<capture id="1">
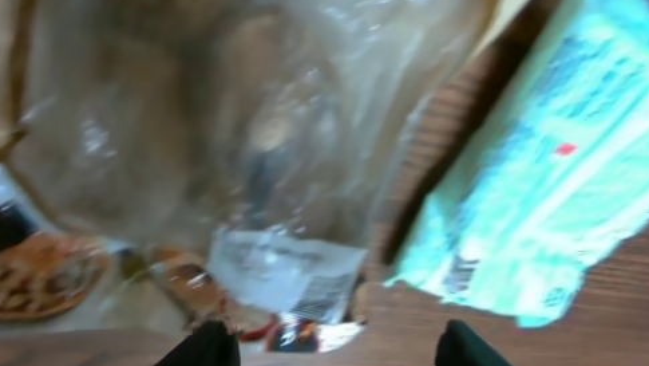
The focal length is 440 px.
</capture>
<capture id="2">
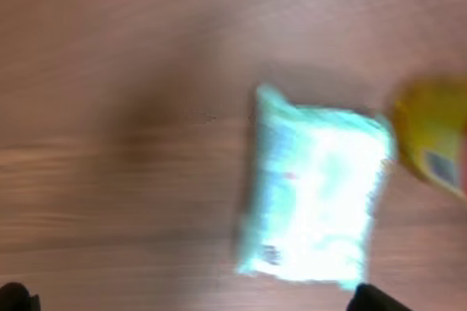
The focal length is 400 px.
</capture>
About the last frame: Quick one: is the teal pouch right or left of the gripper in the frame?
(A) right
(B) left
(A) right
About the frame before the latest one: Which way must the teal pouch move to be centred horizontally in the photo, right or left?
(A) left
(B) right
(A) left
